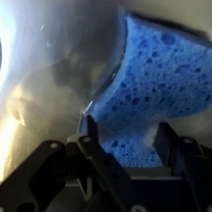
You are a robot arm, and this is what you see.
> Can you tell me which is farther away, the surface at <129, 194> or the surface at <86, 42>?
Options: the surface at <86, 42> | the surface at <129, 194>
the surface at <86, 42>
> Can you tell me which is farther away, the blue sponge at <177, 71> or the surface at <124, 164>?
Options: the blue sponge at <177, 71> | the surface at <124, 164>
the surface at <124, 164>
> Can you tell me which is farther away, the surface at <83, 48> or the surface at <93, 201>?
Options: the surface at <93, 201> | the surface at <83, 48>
the surface at <83, 48>
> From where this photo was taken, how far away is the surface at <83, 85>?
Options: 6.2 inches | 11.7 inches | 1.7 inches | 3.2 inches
6.2 inches
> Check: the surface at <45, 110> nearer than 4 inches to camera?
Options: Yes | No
No
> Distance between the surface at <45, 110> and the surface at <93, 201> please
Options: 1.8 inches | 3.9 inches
3.9 inches
